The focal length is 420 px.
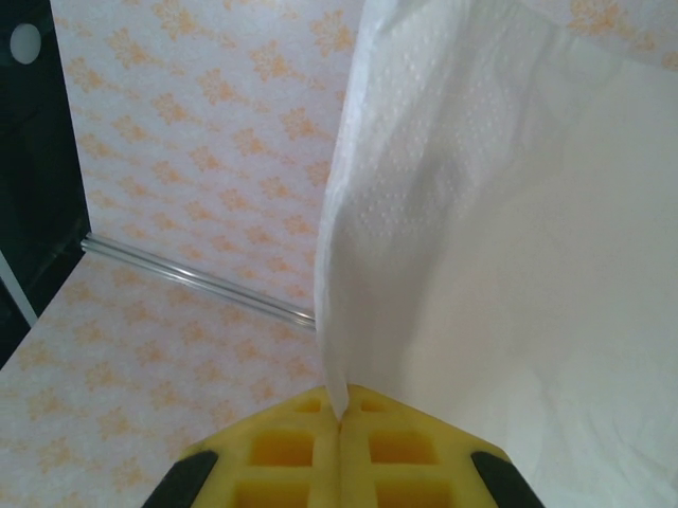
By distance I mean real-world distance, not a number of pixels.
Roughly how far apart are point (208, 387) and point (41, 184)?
2.547 m

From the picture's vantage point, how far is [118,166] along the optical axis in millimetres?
734

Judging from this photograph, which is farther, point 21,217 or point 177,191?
point 21,217

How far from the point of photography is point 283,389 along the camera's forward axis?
2.972 feet

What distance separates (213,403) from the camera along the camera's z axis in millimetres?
839

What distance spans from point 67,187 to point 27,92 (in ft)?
2.539

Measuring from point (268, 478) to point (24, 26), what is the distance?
295.3 centimetres

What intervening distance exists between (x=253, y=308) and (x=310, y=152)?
46.8cm

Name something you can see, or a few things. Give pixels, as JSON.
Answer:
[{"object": "napkin", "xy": [498, 213]}]

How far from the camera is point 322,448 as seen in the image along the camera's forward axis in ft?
0.217

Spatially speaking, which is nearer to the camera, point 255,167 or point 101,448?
point 255,167

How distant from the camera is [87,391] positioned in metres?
0.771

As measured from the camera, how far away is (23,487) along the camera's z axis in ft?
2.203

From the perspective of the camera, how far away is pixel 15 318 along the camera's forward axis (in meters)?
2.774

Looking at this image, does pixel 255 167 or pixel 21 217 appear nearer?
pixel 255 167

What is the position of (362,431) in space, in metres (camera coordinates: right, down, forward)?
(0.003, 0.031, 0.070)

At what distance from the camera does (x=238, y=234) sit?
0.821 metres

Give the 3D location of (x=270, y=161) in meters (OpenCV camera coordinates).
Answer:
(-0.116, -0.143, 0.664)
